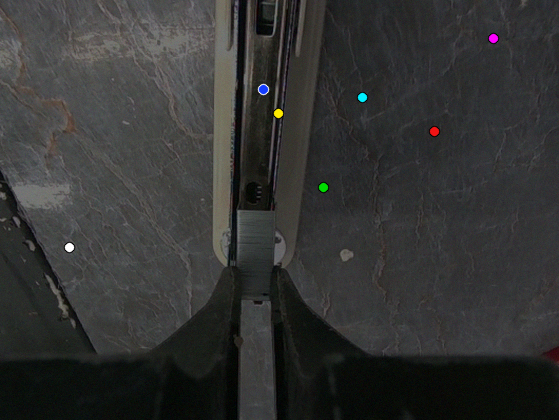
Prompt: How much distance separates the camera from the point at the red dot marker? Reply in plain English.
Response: The point at the red dot marker has a depth from the camera of 15.3 centimeters.

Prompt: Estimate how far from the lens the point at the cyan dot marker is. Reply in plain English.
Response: The distance between the lens and the point at the cyan dot marker is 14.7 centimeters.

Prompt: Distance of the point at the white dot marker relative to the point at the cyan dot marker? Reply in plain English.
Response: Going straight from the point at the cyan dot marker to the point at the white dot marker covers 15.4 centimeters.

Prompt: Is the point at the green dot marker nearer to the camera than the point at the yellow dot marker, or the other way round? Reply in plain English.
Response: Between the point at the yellow dot marker and the point at the green dot marker, the lens is nearest to the point at the yellow dot marker.

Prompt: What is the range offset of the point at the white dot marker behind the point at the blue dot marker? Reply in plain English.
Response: The depth gap between the point at the blue dot marker and the farther point at the white dot marker is 8.0 centimeters.

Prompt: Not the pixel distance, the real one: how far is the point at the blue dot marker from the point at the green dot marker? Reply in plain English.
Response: As the crow flies, the point at the blue dot marker to the point at the green dot marker is 6.2 centimeters.

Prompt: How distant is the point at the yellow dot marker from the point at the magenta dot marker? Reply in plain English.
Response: distance from the point at the magenta dot marker to the point at the yellow dot marker is roughly 7.3 centimeters

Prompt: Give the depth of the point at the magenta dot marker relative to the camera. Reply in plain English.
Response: The range from the camera to the point at the magenta dot marker is 13.4 centimeters.

